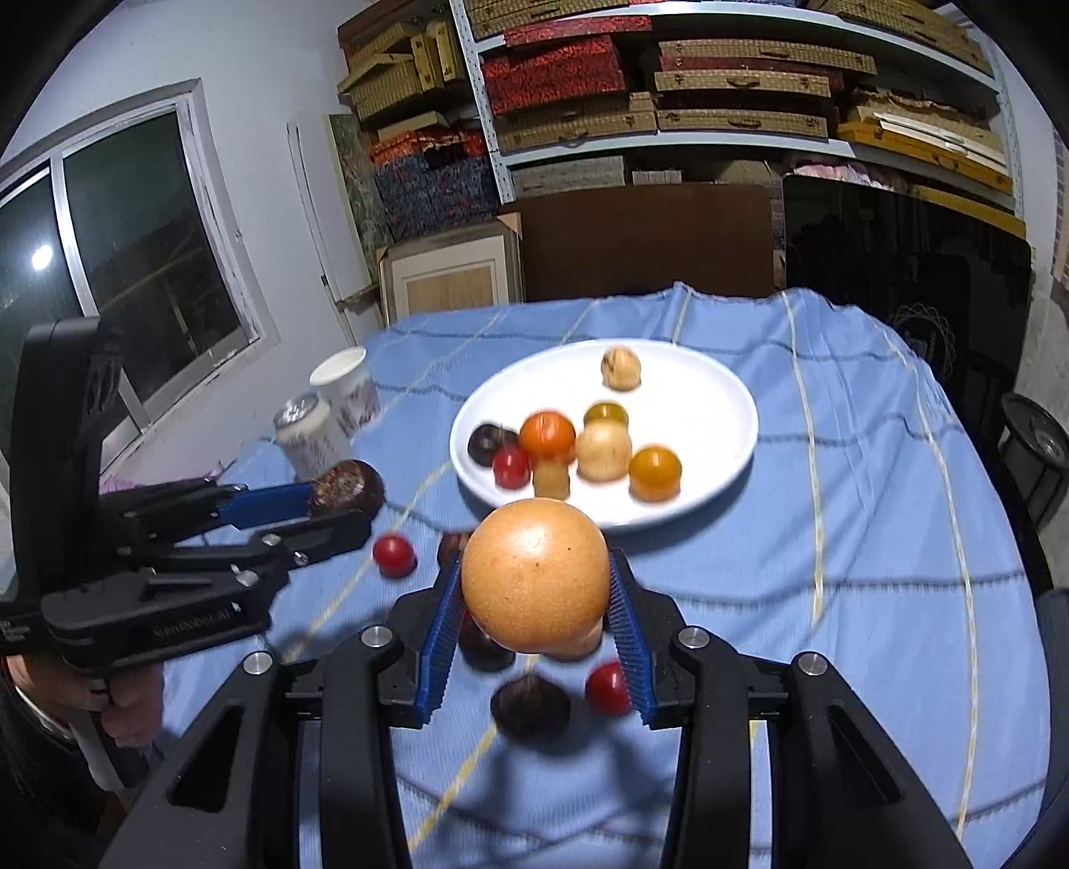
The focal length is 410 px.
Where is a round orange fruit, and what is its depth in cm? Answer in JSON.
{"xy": [535, 575], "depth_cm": 9.8}
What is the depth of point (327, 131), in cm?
108.8
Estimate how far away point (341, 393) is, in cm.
41.2
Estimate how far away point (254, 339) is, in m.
1.205
